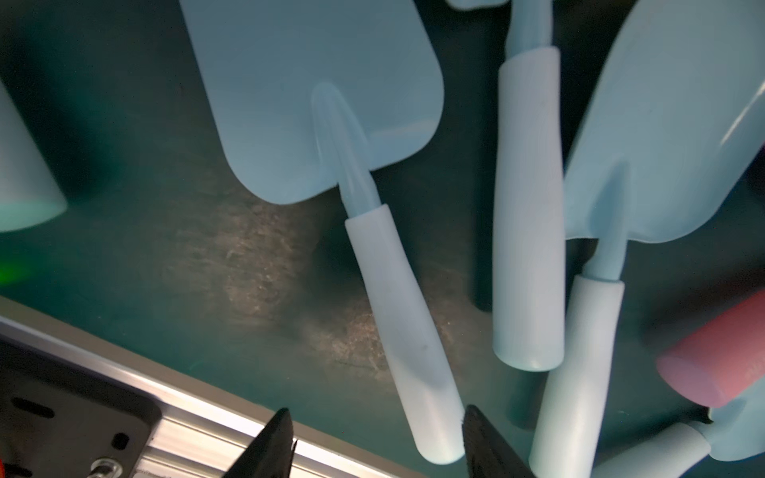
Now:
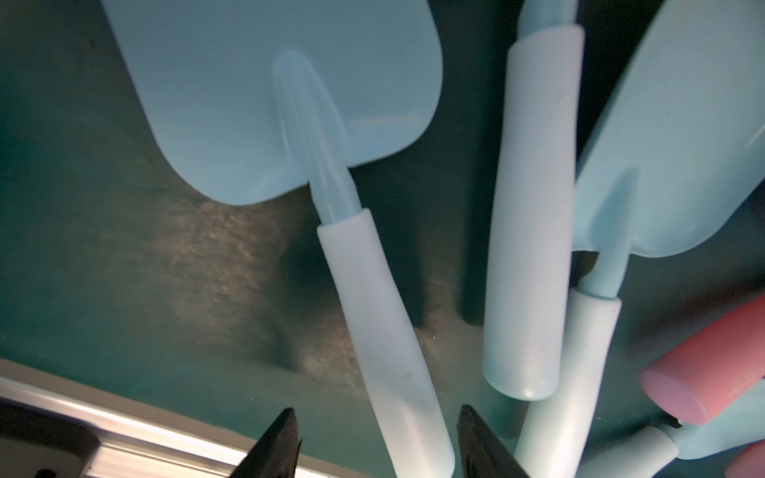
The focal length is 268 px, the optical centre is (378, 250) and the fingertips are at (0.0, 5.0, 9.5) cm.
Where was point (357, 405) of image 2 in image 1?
[380, 386]
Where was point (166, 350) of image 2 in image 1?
[219, 331]
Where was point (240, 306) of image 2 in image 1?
[280, 292]
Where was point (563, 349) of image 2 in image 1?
[566, 325]
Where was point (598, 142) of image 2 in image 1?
[585, 140]
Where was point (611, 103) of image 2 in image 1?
[589, 107]
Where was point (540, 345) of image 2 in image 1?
[543, 321]
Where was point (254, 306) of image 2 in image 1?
[292, 292]
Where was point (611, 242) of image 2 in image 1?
[609, 229]
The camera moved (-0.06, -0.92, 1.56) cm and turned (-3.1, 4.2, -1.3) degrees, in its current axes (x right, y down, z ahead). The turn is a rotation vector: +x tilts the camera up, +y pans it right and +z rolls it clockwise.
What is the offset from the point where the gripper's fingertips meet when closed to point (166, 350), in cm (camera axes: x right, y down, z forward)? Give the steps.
In image 1: (219, 331)
Lens distortion: small
With the camera's turn undone = (219, 331) rotated by (3.1, -4.2, 1.3) degrees = (192, 315)
Disparity in y = 315 - 350 = -35 px
Pixels from centre = 315 - 250 = 65 px
Depth = (focal length · move down - pixels from centre · move ahead) / disparity = (268 · (-0.92) - 65 · 1.56) / (-35) = (-246.56 - 101.4) / (-35) = -347.96 / (-35) = 9.9 cm
Right of the camera ≈ -7.9 cm
Down from the camera ≈ 3.5 cm
From the fingertips = (right, down, depth) - fingertips = (-7.9, 3.5, 9.9) - (0.0, 5.0, 9.5) = (-7.9, -1.5, 0.4) cm
Would the fingertips close on that exact spot? no
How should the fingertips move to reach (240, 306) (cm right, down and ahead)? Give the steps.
In image 1: (280, 292)
Lens distortion: small
With the camera's turn undone = (280, 292) rotated by (3.1, -4.2, 1.3) degrees = (257, 276)
Disparity in y = 276 - 306 = -30 px
Pixels from centre = 276 - 250 = 26 px
Depth = (focal length · move down - pixels from centre · move ahead) / disparity = (268 · (-0.92) - 26 · 1.56) / (-30) = (-246.56 - 40.56) / (-30) = -287.12 / (-30) = 9.6 cm
Right of the camera = (x - centre x) · depth / focal length = (240 - 378) · 9.6 / 268 = -4.9 cm
Down from the camera = (y - centre y) · depth / focal length = (306 - 250) · 9.6 / 268 = 2.0 cm
From the fingertips = (right, down, depth) - fingertips = (-4.9, 2.0, 9.6) - (0.0, 5.0, 9.5) = (-4.9, -3.0, 0.1) cm
Would the fingertips close on that exact spot? no
